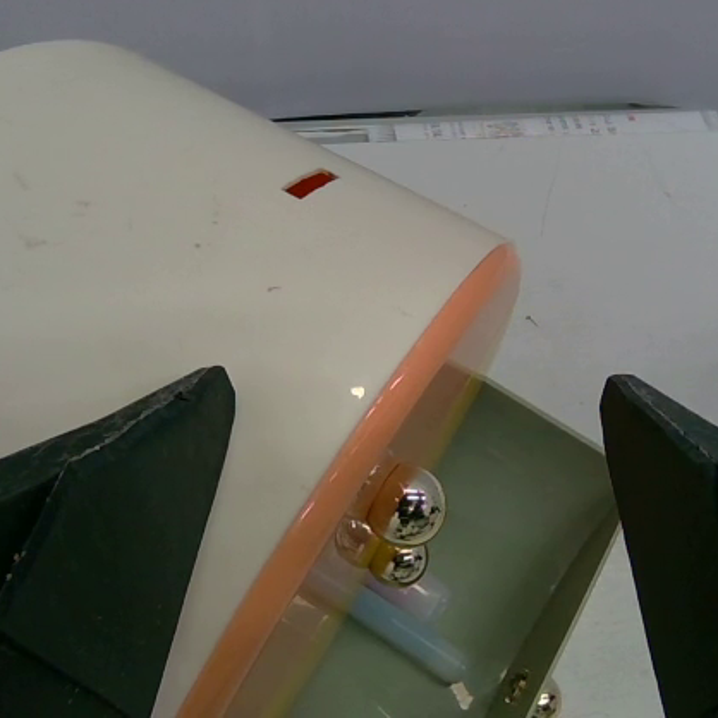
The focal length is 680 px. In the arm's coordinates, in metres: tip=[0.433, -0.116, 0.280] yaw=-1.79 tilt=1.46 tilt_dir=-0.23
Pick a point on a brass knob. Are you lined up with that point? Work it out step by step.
Brass knob: at (395, 564)
Where the gripper would land if lowered straight down: (409, 406)
Offset right in the picture ≈ 0.008 m (as if seen from straight overhead; perspective puts the point's pixel left of the landing spot)
Offset up in the picture ≈ -0.012 m
Picture right, in the arm's axes = (cos(yaw), sin(yaw)) = (cos(-1.79), sin(-1.79)) = (-0.217, -0.976)
Picture up, in the arm's axes = (-sin(yaw), cos(yaw)) = (0.976, -0.217)
Move = offset right · picture right + offset up · picture up = 0.008 · (-0.217, -0.976) + (-0.012) · (0.976, -0.217) = (-0.013, -0.005) m
Goal = tip + move = (0.433, -0.116) + (-0.013, -0.005) = (0.420, -0.121) m
Length of the move = √((-0.013)² + (-0.005)²) = 0.014 m
Lined up (within 0.02 m)? 0.014 < 0.02, so yes
